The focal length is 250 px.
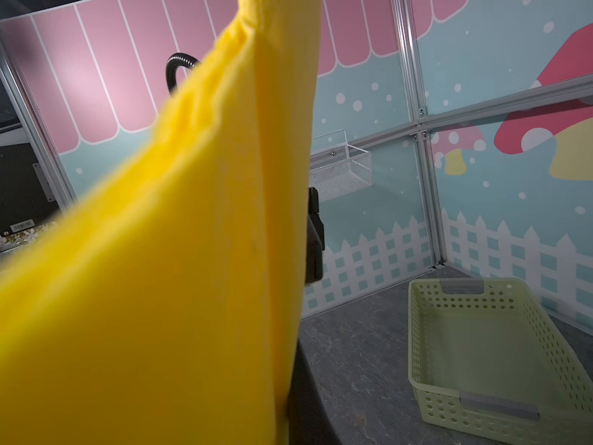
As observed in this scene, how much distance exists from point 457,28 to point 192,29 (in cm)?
65.8

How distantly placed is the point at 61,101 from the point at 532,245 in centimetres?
118.1

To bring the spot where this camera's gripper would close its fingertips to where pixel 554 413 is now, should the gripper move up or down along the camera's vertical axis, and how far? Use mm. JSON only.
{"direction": "down", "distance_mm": 170}

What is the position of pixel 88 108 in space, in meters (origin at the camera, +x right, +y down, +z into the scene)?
(-0.551, -0.281, 0.595)

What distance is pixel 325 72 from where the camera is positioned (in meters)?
0.71

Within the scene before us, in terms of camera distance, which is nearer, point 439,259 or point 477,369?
point 477,369

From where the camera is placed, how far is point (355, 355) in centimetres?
59.5

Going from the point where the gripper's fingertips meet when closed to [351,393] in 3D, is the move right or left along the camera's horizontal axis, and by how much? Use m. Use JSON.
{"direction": "right", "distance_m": 0.115}

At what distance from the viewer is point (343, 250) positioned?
82.9 centimetres

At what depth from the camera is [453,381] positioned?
48.9 cm

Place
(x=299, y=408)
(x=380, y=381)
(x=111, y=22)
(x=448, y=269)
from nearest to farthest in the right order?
(x=299, y=408), (x=380, y=381), (x=111, y=22), (x=448, y=269)

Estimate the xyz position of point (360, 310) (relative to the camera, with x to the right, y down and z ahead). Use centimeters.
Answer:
(17.6, 23.0, 73.0)

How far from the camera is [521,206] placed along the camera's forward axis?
60.3 centimetres

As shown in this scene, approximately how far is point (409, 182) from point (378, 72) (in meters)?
0.33

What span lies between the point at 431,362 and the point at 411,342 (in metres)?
0.09

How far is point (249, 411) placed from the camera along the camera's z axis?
0.198 ft

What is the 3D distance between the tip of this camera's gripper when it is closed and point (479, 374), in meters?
0.56

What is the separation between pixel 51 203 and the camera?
715 mm

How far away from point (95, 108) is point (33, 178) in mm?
316

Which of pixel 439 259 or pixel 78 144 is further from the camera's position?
pixel 439 259

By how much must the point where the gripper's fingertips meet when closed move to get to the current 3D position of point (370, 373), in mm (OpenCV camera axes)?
(159, 245, 449)

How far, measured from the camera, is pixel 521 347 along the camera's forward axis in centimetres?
51.8

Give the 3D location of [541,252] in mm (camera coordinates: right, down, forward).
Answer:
(527, 59, 596)

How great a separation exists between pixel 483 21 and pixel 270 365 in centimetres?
76.9

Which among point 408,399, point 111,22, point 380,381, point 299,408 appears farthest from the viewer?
point 111,22

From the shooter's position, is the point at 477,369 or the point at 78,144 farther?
the point at 78,144

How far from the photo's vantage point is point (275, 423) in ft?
0.22
